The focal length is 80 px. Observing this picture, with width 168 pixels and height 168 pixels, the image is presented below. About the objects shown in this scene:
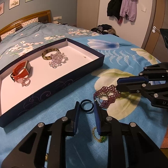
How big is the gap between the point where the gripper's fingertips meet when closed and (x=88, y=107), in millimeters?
7

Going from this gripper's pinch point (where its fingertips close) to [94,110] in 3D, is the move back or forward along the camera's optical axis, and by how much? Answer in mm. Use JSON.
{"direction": "back", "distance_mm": 24}

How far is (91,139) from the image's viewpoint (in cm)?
9.6

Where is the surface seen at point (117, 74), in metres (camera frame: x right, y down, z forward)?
(0.082, -0.023, 0.184)

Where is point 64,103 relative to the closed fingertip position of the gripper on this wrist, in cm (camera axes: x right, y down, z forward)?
(-3.7, 0.0, 0.4)

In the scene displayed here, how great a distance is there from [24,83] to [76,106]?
0.150 meters

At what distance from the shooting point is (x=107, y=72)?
0.187m

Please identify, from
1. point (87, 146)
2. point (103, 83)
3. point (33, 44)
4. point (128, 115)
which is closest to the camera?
point (87, 146)

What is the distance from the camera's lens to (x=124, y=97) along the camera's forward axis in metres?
0.144

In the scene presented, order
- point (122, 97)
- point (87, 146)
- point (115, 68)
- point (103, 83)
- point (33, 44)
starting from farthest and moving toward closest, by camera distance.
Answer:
point (33, 44)
point (115, 68)
point (103, 83)
point (122, 97)
point (87, 146)

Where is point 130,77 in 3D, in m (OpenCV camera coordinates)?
(0.083, -0.011, 0.125)

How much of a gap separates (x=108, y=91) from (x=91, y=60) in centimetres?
11.1

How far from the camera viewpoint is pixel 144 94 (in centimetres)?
9.4

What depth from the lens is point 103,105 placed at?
13.4 centimetres

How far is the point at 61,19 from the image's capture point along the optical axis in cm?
170.0

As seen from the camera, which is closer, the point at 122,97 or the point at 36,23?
the point at 122,97

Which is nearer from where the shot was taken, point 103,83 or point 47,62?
point 103,83

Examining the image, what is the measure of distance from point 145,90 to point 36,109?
185mm

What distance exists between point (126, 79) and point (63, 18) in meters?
2.581

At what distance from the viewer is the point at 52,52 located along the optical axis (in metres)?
0.247

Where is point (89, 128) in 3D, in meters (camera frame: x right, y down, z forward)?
(0.008, 0.069, 0.108)

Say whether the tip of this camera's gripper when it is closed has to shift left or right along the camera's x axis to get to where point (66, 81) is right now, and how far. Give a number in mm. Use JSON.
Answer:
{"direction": "left", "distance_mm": 36}

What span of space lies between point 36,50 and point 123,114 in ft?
0.995

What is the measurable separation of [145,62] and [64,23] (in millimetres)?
2536

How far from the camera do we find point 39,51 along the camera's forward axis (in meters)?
0.229

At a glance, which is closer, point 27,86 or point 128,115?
point 128,115

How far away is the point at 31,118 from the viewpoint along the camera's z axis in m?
0.109
